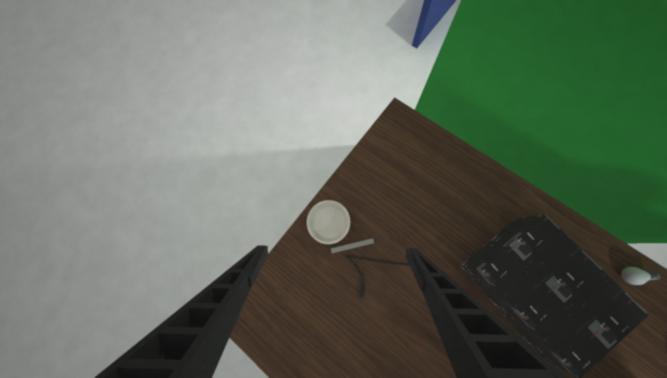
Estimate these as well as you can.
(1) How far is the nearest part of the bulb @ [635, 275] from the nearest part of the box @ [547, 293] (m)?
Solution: 0.053 m
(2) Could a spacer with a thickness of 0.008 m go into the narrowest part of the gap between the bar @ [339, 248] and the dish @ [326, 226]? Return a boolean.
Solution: true
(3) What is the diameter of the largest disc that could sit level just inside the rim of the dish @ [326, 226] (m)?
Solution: 0.072 m
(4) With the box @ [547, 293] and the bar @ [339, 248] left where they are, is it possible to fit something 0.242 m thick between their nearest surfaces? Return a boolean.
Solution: false
